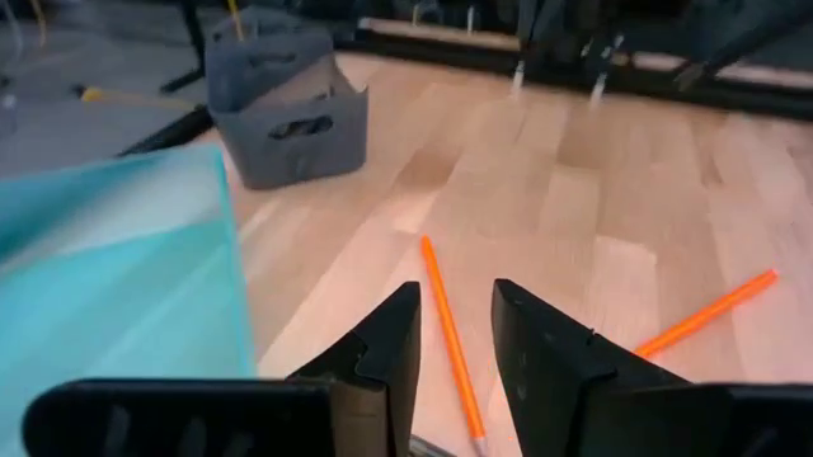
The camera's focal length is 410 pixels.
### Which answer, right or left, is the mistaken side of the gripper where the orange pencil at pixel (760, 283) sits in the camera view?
left

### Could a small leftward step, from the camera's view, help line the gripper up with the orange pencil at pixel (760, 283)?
no

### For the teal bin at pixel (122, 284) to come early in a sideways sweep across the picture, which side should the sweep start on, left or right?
left

